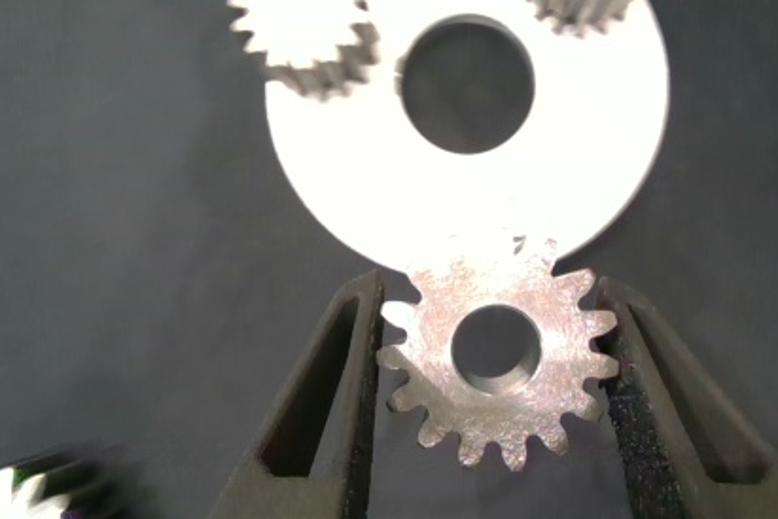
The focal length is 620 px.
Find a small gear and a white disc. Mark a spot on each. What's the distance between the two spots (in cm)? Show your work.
Small gear: pixel (582, 0), depth ≈ 19.5 cm
White disc: pixel (396, 192), depth ≈ 21.3 cm
Gap in the image plane ≈ 8.3 cm
Depth gap = 21.3 - 19.5 = 1.8 cm
Distance = √(gap in the image plane² + depth gap²) = √(8.3² + 1.8²) = 8.5 cm
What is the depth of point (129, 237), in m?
0.226
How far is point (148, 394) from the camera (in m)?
0.224
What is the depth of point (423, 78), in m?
0.223
